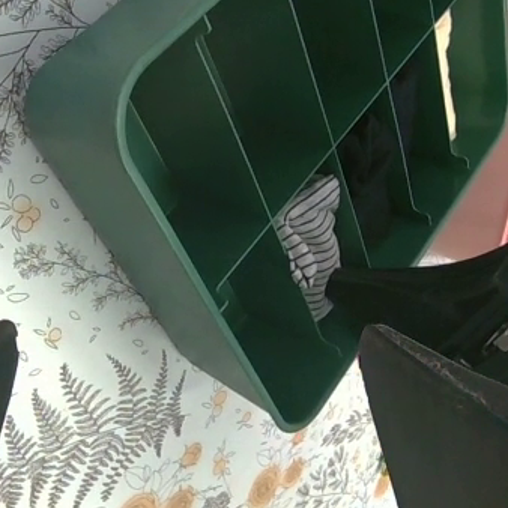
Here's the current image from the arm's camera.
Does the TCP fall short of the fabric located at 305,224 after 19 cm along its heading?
no
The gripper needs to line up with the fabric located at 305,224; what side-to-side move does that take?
right 6.4 cm
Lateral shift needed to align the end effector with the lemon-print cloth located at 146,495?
left 2.9 cm
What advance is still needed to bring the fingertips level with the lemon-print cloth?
4.9 cm
